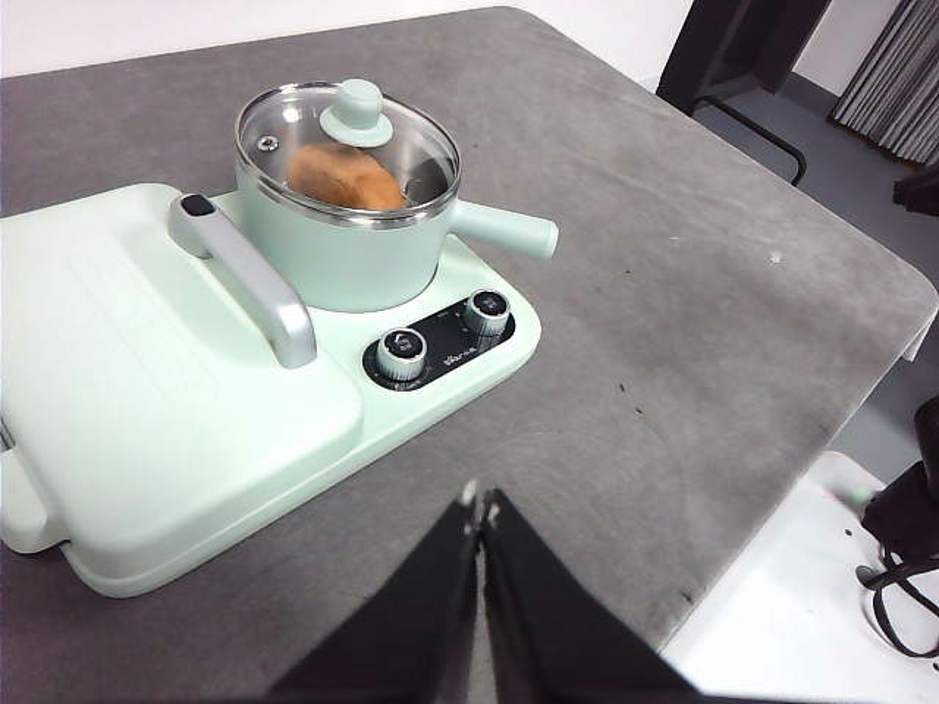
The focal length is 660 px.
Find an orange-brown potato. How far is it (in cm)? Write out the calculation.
Pixel: (330, 172)
Opposite edges: (289, 162), (400, 189)
Span in the image = √((400 − 289)² + (189 − 162)²) = 114 px
Physical span ≈ 7.9 cm
Distance from the camera = focal length × physical span / span in the image = 660 × 7.9 / 114 = 45.7 cm
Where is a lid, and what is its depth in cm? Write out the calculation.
Pixel: (370, 140)
Opposite edges: (237, 157), (456, 145)
Span in the image = √((456 − 237)² + (157 − 145)²) = 219 px
Physical span ≈ 16.1 cm
Distance from the camera = focal length × physical span / span in the image = 660 × 16.1 / 219 = 48.5 cm
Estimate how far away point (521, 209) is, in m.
0.729
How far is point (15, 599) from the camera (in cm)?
36.5
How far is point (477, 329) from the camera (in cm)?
49.7
